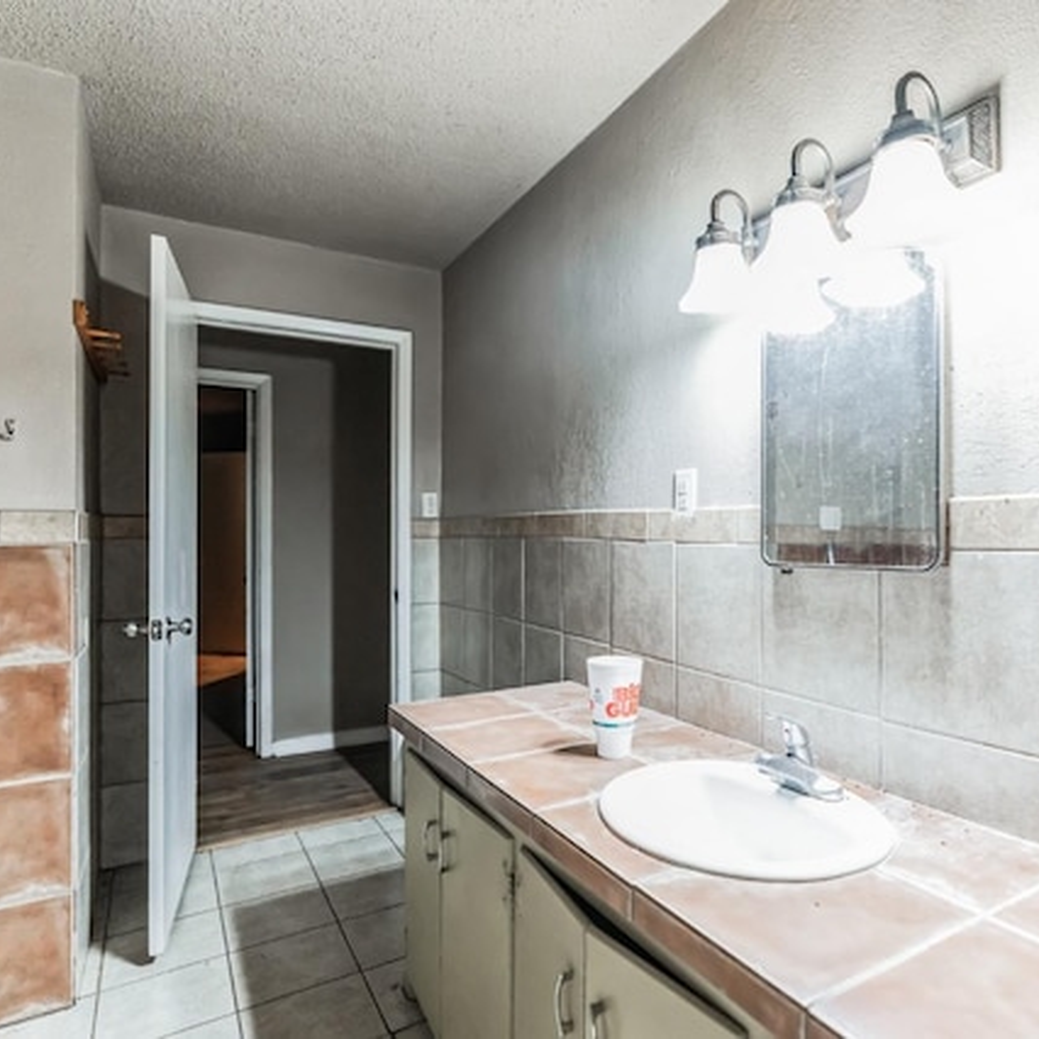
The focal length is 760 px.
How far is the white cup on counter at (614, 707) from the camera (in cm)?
136.5
